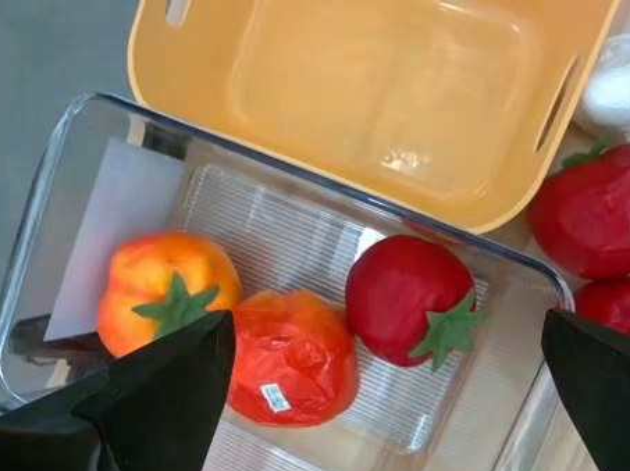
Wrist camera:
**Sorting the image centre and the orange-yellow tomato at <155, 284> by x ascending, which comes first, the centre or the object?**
the object

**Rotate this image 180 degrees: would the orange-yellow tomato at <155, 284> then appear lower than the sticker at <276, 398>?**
yes

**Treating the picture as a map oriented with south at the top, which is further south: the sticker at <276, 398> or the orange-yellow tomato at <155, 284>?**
the orange-yellow tomato

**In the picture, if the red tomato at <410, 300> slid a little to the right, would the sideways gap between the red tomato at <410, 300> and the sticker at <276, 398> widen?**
yes

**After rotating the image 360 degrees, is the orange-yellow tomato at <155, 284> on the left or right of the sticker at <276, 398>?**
left

